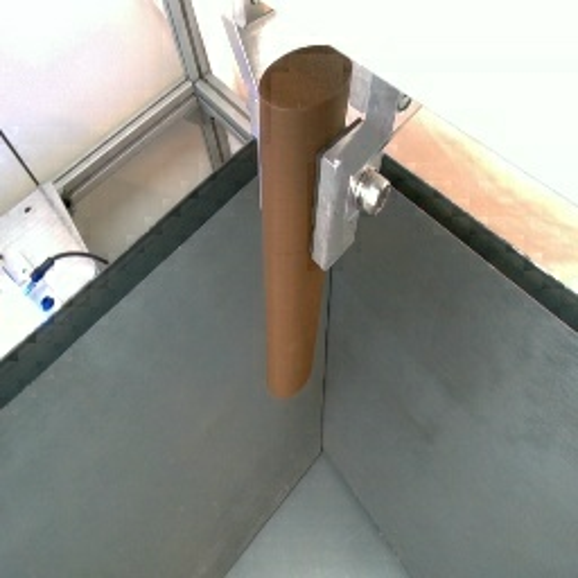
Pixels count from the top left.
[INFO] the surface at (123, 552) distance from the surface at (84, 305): 15.9 centimeters
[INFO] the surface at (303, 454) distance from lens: 35.4 centimeters
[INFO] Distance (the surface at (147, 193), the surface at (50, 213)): 18.6 centimeters
